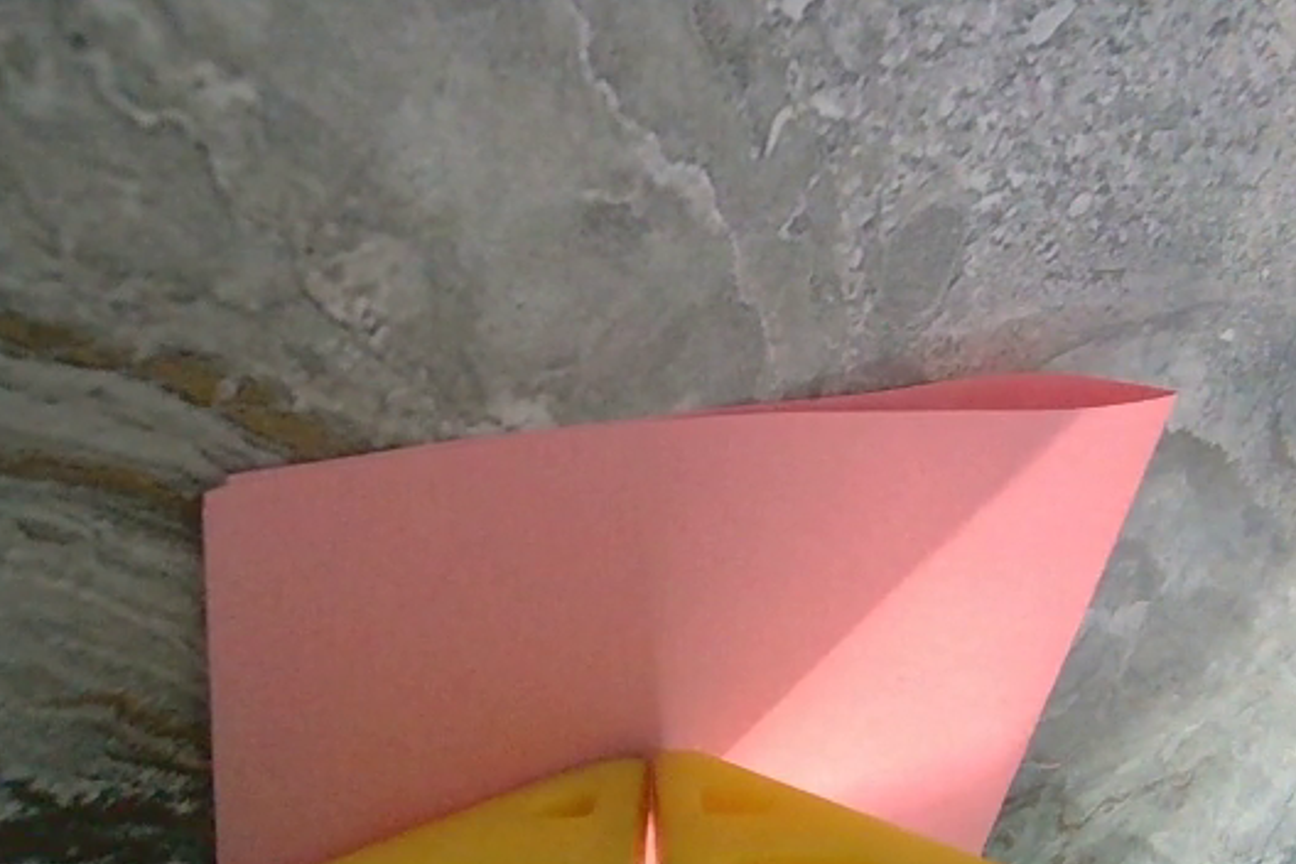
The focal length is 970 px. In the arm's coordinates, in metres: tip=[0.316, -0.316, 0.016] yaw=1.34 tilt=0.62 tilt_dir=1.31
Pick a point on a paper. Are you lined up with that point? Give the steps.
Paper: pixel (828, 592)
Where the gripper would land if lowered straight down: (636, 800)
Gap right in the picture ≈ 0.021 m
Gap up in the picture ≈ 0.017 m
Picture right, in the arm's axes = (cos(yaw), sin(yaw)) = (cos(1.34), sin(1.34)) = (0.229, 0.973)
Picture up, in the arm's axes = (-sin(yaw), cos(yaw)) = (-0.973, 0.229)
Move = gap right × picture right + gap up × picture up = 0.021 × (0.229, 0.973) + 0.017 × (-0.973, 0.229) = (-0.012, 0.024) m
Target = tip + move = (0.316, -0.316) + (-0.012, 0.024) = (0.304, -0.292) m
Length of the move = √((-0.012)² + 0.024²) = 0.027 m
Lined up (within 0.02 m)? 0.027 ≥ 0.02, so no
